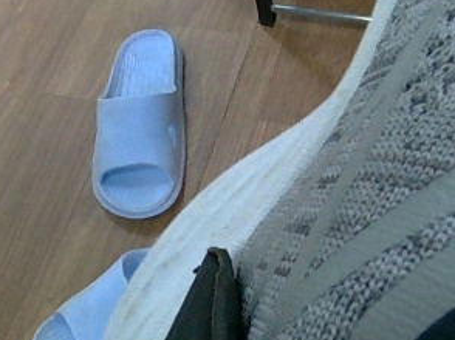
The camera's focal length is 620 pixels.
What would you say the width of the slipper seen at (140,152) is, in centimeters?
Roughly 9.5 cm.
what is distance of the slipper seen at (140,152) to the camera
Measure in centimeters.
63.9 cm or so.
